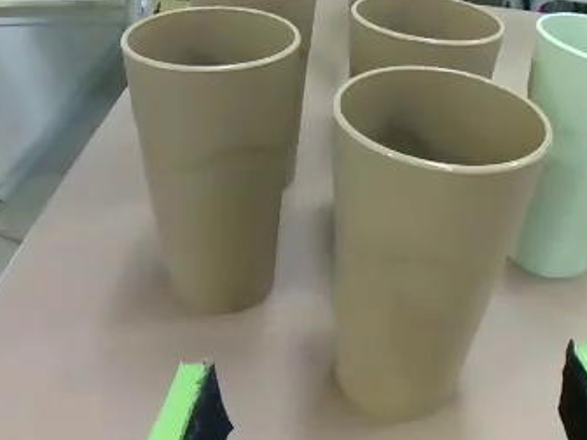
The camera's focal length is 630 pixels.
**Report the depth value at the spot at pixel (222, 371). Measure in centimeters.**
34.0 cm

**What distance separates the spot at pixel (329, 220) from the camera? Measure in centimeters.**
45.2 cm

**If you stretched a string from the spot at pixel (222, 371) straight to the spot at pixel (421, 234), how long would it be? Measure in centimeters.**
16.0 cm

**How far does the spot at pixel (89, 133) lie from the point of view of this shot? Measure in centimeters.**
241.2 cm

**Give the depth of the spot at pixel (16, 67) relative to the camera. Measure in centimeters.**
208.0 cm

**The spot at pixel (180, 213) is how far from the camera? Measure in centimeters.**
32.7 cm

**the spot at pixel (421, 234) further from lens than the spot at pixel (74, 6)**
no

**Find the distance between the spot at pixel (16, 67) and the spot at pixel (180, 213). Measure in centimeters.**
205.8 cm

